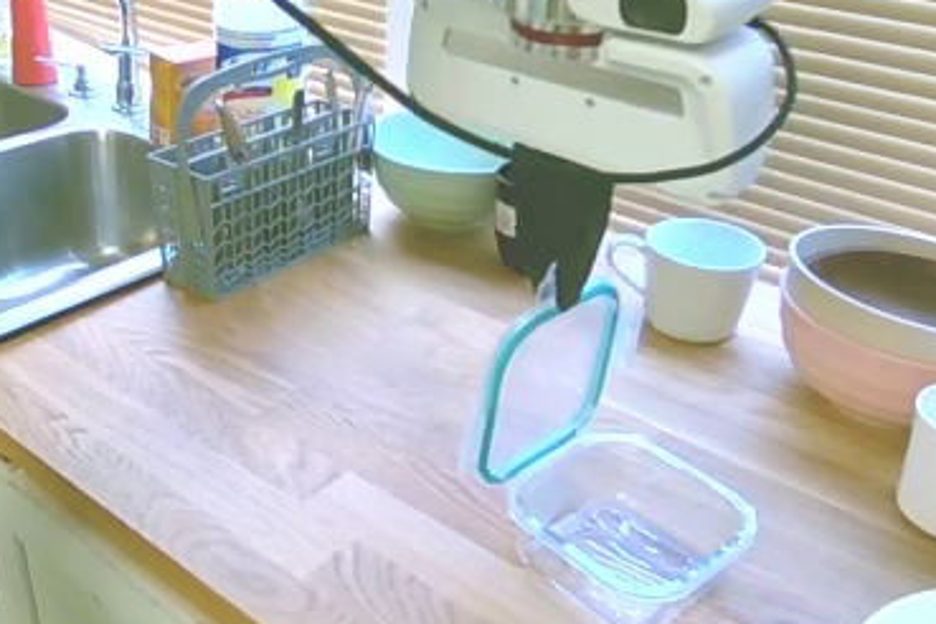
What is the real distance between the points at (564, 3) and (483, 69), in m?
0.086
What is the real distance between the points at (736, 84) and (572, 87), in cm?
8.7
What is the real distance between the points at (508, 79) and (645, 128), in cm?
8.1
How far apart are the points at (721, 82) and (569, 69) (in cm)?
8.4
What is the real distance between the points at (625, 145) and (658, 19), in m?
0.073
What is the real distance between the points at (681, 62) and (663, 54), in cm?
0.8
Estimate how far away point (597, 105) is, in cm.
48.1
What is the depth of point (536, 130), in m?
0.516
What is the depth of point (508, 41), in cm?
50.8
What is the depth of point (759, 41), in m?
0.430
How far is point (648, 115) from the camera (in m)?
0.463
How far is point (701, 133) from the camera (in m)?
0.446
